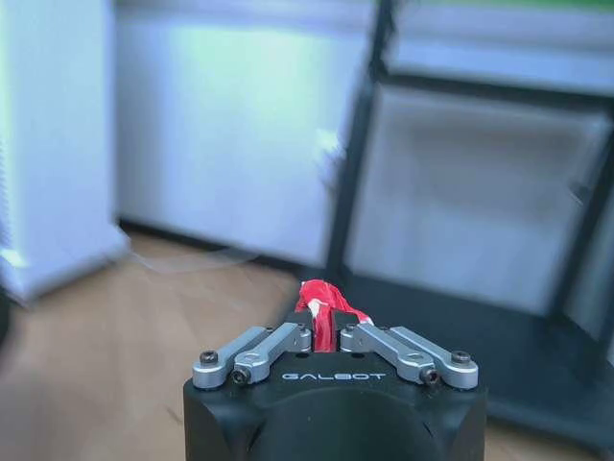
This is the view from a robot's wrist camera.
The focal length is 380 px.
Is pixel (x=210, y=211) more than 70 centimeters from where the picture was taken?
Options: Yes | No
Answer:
Yes
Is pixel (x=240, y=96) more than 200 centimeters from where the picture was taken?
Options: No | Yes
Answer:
No
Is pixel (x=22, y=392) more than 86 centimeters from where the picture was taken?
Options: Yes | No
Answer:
No
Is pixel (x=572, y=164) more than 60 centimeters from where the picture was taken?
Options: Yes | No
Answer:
Yes
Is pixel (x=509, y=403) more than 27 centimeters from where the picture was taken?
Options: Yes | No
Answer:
Yes
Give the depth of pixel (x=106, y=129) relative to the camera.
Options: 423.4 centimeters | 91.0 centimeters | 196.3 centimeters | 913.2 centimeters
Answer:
91.0 centimeters
